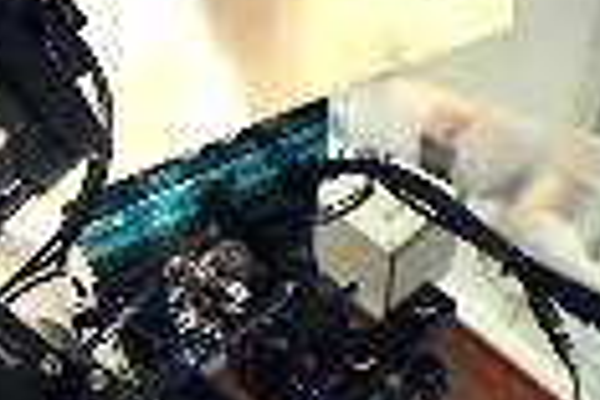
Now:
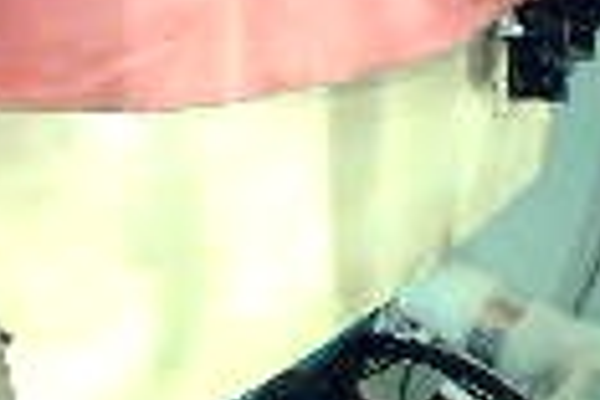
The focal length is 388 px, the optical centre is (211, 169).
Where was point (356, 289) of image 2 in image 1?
[280, 68]
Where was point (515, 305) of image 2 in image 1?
[471, 112]
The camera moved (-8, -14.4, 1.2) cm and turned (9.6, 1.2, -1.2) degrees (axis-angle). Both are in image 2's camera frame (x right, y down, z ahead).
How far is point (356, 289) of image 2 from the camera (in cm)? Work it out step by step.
In image 1: (280, 68)
Lens distortion: too large to triangulate
Depth: about 34.3 cm
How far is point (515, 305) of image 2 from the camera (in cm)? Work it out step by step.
In image 1: (471, 112)
Lens distortion: too large to triangulate
Depth: about 34.8 cm
